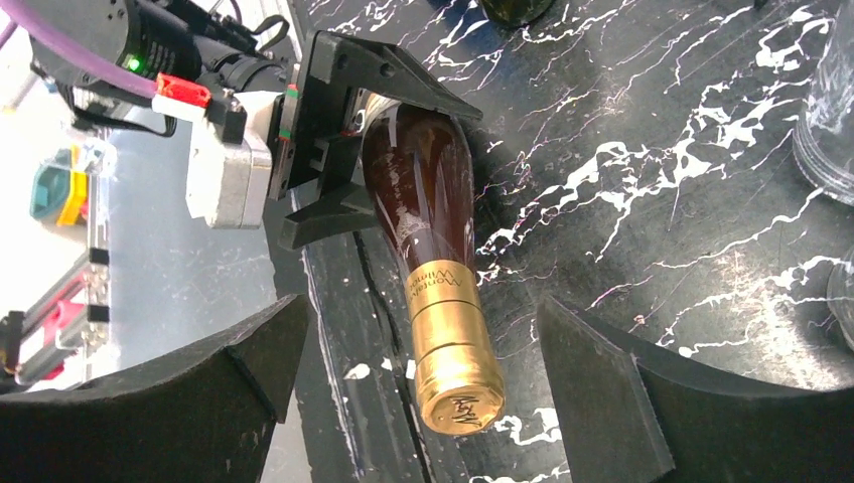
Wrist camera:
How far to the side of the end effector does the amber bottle at <416, 156> lie?
0.1 inches left
In gripper-forward terms, how far away is the amber bottle at <416, 156> from the tips?
1: 4.4 inches
2: 2.3 inches
1
Is the gold cap at <457, 371> less than 2.1 inches away from the gripper tips or not?
1: Yes
2: No
1
